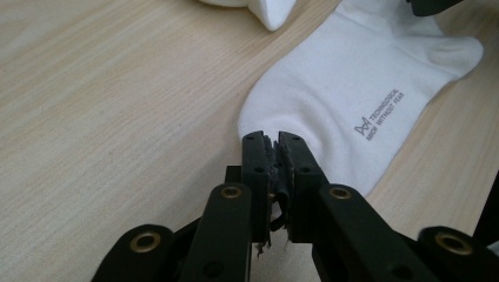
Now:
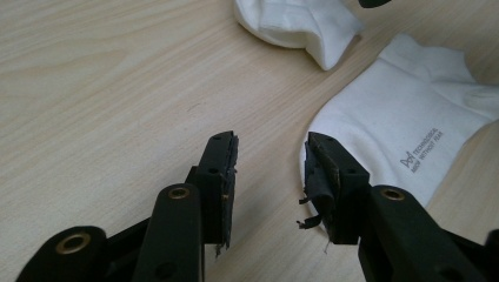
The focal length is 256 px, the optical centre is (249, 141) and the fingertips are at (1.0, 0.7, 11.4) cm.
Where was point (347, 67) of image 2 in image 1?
[300, 25]
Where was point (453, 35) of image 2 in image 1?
out of view
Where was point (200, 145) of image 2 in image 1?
[120, 129]
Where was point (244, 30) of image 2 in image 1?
out of view
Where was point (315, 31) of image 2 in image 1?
out of view
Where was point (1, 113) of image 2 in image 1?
out of view
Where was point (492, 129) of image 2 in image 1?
[459, 86]
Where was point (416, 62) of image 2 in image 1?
[376, 16]
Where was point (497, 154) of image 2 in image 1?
[463, 112]
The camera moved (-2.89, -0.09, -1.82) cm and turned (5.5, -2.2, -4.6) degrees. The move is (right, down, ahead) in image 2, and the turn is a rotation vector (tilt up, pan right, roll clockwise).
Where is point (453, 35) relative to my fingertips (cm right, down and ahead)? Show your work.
Match in image 1: out of view, so can't triangulate
Estimated depth ≈ 23.0 cm
Right of the camera ≈ 18.5 cm
Down from the camera ≈ -9.6 cm
From the fingertips = (right, down, depth) − fingertips = (18.5, -9.6, 23.0) − (1.0, 0.7, 11.4) = (17.5, -10.3, 11.6) cm
If I closed now, would that point be between the fingertips? no
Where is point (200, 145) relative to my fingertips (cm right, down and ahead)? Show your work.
Match in image 1: (120, 129)
Lens distortion: small
Corrected for the turn = (120, 129) rotated by (-5.5, 2.2, 4.6) degrees = (133, 144)
Parallax in x = 133 − 200 = -67 px
Pixels from centre = 133 − 249 = -116 px
Depth = (focal length × move right − pixels from centre × move ahead) ÷ parallax = (256 × (-2.89) − (-116) × (-1.82)) ÷ (-67) = (-739.84 − 211.12) ÷ (-67) = -950.96 ÷ (-67) = 14.2 cm
Right of the camera = (x − centre x) × depth ÷ focal length = (200 − 249) × 14.2 ÷ 256 = -2.7 cm
Down from the camera = (y − centre y) × depth ÷ focal length = (145 − 141) × 14.2 ÷ 256 = 0.2 cm
From the fingertips = (right, down, depth) − fingertips = (-2.7, 0.2, 14.2) − (1.0, 0.7, 11.4) = (-3.7, -0.5, 2.8) cm
If I closed now, would that point be between the fingertips? no
